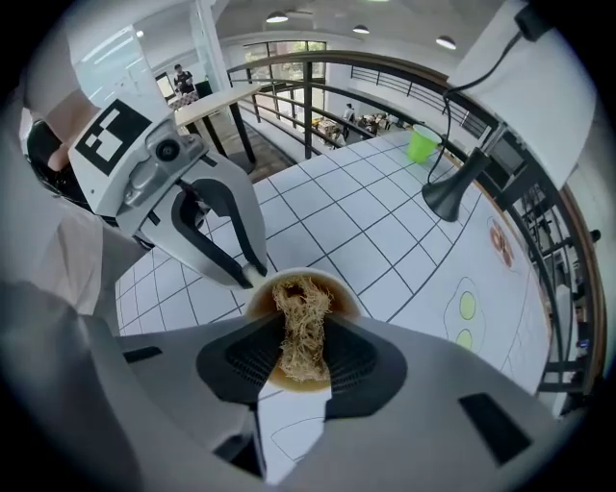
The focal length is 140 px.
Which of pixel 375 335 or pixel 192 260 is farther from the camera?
pixel 192 260

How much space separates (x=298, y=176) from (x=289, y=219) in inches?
3.97

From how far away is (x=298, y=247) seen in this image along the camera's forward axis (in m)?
0.20

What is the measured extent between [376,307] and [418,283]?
74mm

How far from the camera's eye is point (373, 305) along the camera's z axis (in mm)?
166

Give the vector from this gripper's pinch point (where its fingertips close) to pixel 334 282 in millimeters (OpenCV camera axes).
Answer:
(30, -21, 3)

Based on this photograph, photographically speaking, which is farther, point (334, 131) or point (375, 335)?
point (334, 131)

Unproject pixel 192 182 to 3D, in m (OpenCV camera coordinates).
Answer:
(-0.090, -0.047, 0.094)

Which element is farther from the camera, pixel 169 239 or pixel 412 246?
pixel 412 246

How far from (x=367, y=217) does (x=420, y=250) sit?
0.10 metres

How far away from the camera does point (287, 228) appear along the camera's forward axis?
21.8 cm

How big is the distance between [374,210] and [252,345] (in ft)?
0.79

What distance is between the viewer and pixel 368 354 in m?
0.05

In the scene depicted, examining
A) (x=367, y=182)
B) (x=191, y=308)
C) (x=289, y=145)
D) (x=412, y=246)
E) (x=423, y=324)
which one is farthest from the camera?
(x=289, y=145)

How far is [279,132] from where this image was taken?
61.55 inches

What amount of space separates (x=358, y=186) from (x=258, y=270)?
230mm

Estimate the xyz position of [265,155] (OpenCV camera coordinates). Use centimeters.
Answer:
(-46.7, -101.5, 153.3)

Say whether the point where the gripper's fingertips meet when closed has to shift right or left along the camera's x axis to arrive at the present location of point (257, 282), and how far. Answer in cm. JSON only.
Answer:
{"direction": "left", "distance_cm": 2.9}

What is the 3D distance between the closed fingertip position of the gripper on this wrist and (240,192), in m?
0.10

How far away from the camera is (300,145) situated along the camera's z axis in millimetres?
1389

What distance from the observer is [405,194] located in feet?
0.79

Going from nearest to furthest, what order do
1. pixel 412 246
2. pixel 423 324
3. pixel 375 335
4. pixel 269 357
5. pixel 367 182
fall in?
pixel 375 335
pixel 269 357
pixel 423 324
pixel 412 246
pixel 367 182

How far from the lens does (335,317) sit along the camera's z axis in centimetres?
9.3

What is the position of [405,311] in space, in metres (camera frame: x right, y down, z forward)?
(0.133, 0.093, 0.159)

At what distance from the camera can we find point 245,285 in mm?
103

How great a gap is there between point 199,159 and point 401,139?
502 mm

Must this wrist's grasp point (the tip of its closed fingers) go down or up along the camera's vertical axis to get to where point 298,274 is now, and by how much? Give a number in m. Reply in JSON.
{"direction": "up", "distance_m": 0.027}
